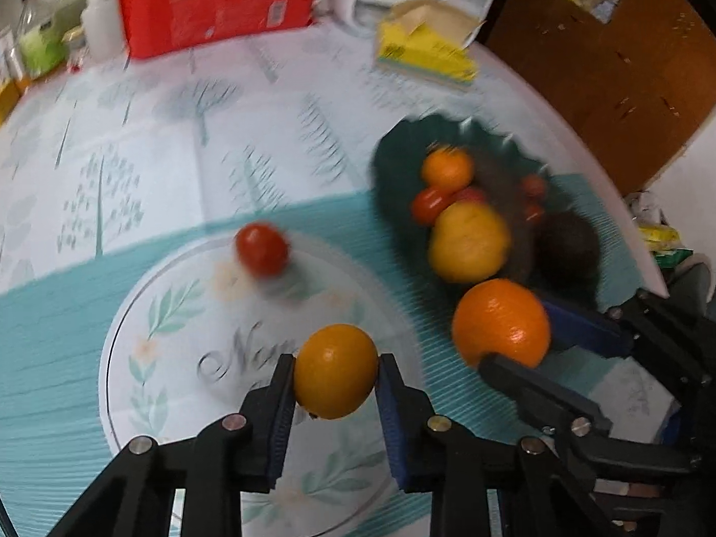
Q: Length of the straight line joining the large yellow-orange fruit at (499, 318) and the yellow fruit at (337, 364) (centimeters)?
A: 6.5 cm
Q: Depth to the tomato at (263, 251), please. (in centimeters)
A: 17.6 cm
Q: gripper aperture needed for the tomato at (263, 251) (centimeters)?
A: 3.1 cm
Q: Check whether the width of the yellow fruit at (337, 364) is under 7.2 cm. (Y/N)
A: Y
